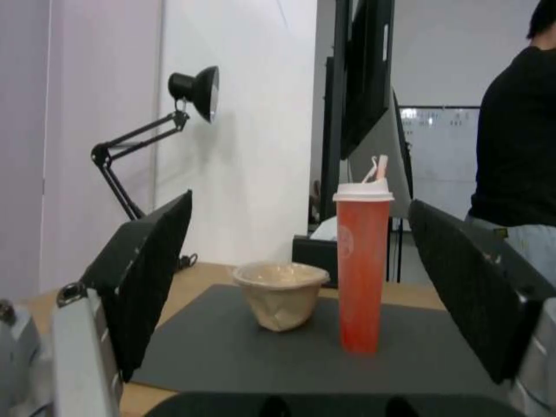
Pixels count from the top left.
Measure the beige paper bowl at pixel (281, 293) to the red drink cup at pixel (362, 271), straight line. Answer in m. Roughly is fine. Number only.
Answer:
0.12
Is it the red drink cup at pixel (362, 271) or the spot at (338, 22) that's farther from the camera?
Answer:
spot at (338, 22)
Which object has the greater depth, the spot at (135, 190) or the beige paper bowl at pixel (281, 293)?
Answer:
spot at (135, 190)
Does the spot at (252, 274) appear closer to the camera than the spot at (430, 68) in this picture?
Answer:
Yes.
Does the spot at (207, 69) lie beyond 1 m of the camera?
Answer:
No.
